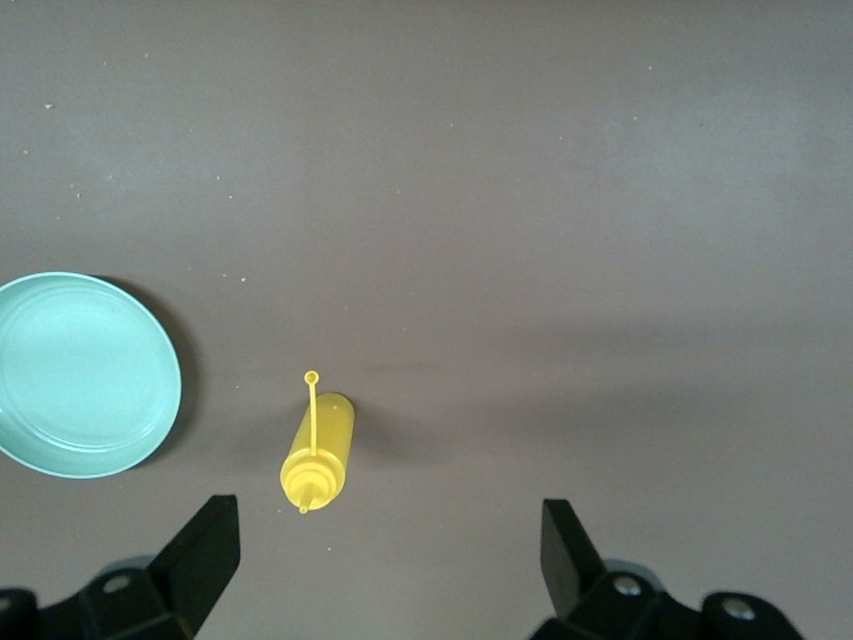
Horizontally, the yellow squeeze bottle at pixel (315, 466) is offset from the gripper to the left.
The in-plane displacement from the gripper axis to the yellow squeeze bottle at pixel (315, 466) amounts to 7.0 cm left and 6.8 cm down.
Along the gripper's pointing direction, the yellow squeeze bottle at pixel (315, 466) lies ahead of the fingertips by 20.2 cm.
